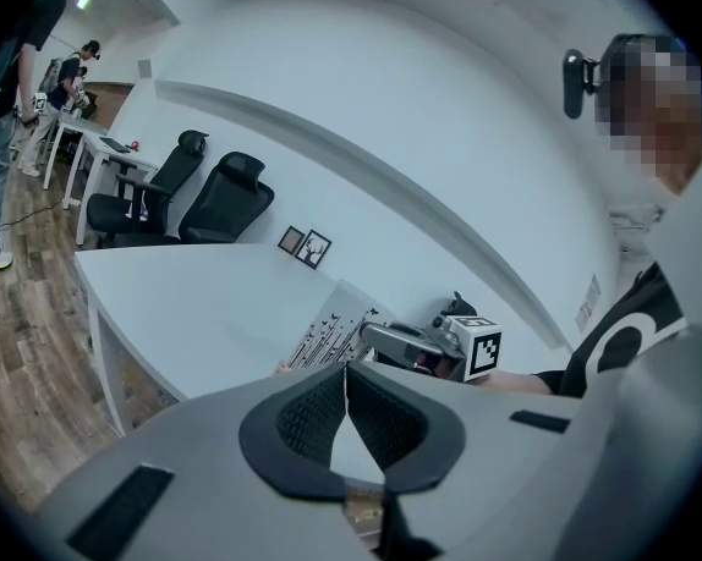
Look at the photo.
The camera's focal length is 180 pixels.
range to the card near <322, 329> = 22.9 cm
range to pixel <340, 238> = 107.9 cm
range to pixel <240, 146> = 95.3 cm
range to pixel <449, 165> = 85.9 cm
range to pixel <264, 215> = 104.9 cm
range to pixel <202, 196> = 89.5 cm
